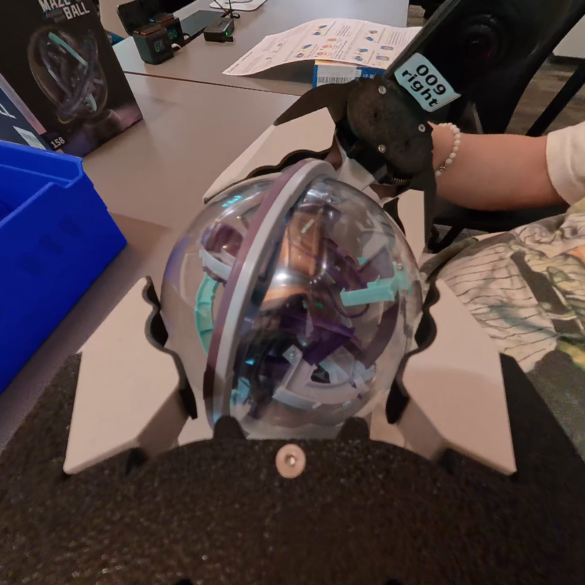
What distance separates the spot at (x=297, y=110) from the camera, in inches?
6.2 inches
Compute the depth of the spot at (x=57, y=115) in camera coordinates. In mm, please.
346 millimeters
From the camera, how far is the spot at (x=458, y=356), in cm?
7.9 centimeters
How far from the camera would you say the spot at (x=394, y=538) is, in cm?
4.1 centimeters
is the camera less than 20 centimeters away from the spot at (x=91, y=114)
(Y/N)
N
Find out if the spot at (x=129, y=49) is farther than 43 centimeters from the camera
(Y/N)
Y
